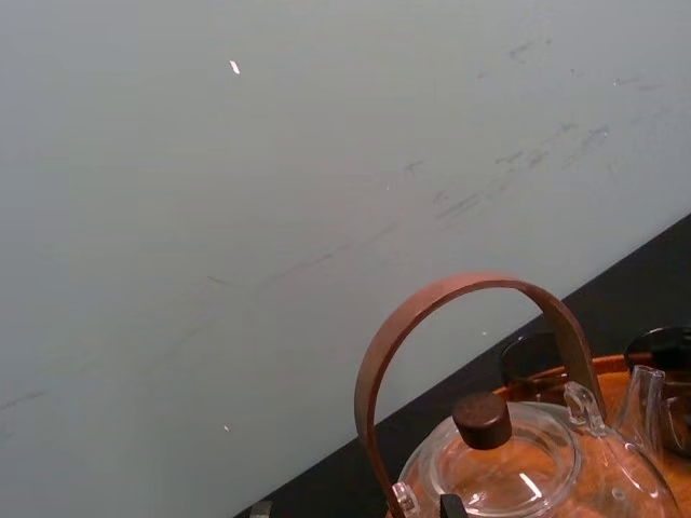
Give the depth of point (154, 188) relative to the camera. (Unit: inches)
14.2

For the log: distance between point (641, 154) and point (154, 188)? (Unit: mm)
541

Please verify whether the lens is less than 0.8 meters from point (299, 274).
yes

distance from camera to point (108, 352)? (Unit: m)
0.378

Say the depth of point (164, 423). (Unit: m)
0.406

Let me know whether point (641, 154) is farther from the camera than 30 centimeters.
yes

